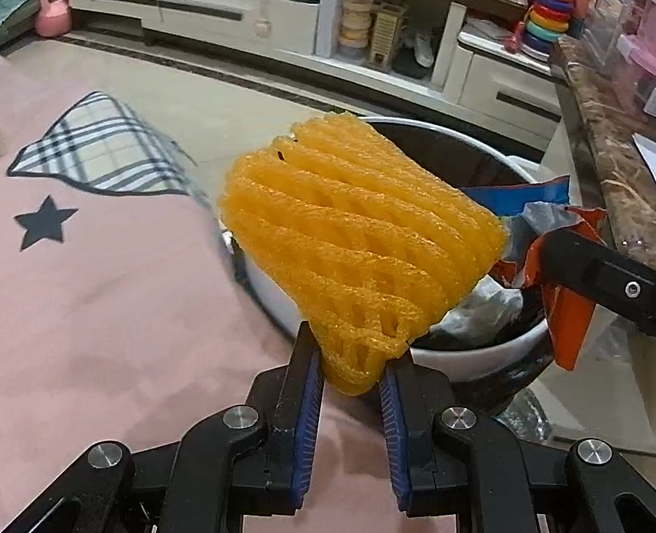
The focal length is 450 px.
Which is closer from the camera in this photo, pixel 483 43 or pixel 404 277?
pixel 404 277

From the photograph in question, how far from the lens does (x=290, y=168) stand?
113 mm

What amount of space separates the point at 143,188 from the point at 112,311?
9.7 centimetres

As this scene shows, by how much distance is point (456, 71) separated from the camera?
43.00 inches

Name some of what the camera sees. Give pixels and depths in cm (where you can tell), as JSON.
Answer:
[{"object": "net", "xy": [361, 237]}, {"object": "pink cloth", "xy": [27, 310], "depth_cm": 20.8}]

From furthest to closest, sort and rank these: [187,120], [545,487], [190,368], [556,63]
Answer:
[187,120]
[556,63]
[190,368]
[545,487]

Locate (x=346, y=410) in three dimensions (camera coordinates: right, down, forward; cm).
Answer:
(0.8, 6.8, 20.2)

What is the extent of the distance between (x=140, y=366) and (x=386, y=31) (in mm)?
1226

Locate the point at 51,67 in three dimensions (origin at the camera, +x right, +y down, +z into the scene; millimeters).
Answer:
(-1018, -691, 1286)

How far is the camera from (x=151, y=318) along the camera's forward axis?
21.8 centimetres

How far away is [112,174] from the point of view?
28.1 centimetres

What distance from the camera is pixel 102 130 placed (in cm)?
31.0

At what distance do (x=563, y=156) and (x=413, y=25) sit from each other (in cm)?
73.2

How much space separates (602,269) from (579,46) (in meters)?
0.845

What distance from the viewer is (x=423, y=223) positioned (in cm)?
10.6

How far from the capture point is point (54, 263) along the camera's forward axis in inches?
9.05

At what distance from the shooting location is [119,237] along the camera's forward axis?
24.9 centimetres

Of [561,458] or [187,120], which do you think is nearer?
[561,458]
